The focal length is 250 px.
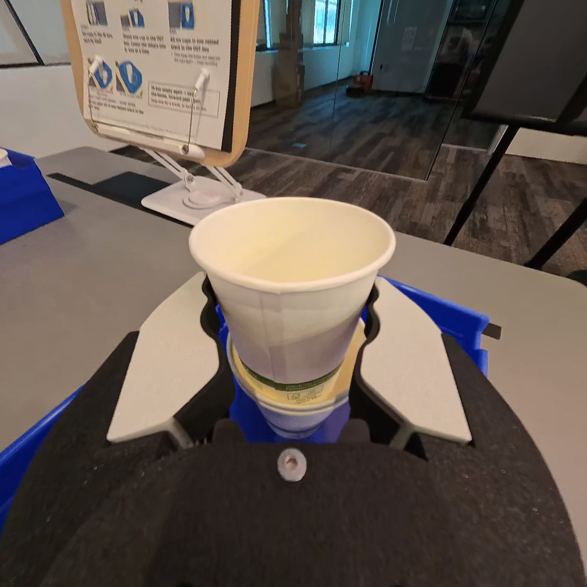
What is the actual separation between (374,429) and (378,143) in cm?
381.6

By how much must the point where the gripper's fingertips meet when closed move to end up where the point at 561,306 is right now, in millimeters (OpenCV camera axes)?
(368, 27, 195)

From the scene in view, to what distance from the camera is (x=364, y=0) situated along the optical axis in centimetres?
462.4

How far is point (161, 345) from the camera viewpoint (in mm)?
80

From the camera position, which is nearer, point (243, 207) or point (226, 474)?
point (226, 474)

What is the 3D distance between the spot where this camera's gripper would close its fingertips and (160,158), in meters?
0.492

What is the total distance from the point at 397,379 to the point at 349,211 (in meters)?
0.092

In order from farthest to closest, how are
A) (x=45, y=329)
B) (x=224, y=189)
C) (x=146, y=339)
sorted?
(x=224, y=189) → (x=45, y=329) → (x=146, y=339)

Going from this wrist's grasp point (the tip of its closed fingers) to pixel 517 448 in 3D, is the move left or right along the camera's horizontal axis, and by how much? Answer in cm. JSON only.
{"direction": "right", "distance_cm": 5.1}

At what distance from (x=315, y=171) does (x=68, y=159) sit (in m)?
2.203

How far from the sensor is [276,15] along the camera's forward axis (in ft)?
13.531

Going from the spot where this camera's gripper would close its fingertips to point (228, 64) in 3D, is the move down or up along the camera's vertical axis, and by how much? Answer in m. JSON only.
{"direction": "up", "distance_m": 0.258}

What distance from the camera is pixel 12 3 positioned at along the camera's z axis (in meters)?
1.878

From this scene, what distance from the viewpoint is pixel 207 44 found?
0.950ft

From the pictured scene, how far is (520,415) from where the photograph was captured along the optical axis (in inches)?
9.47

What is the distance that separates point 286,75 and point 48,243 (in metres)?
5.540

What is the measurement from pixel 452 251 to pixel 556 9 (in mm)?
561

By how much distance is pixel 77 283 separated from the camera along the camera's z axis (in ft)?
1.156

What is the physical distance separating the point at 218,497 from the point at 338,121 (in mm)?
4901

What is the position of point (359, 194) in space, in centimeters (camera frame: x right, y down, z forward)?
(57.4, -86.6, 215.6)

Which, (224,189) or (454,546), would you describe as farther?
(224,189)

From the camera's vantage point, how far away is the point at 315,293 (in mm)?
85

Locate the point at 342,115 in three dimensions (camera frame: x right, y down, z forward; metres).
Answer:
(0.838, -3.055, 4.233)

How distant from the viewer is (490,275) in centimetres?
37.8

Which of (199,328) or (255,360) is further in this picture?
(255,360)

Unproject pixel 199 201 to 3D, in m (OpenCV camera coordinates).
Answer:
(-0.191, -0.188, 0.501)

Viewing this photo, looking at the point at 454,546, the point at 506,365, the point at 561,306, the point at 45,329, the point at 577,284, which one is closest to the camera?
the point at 454,546
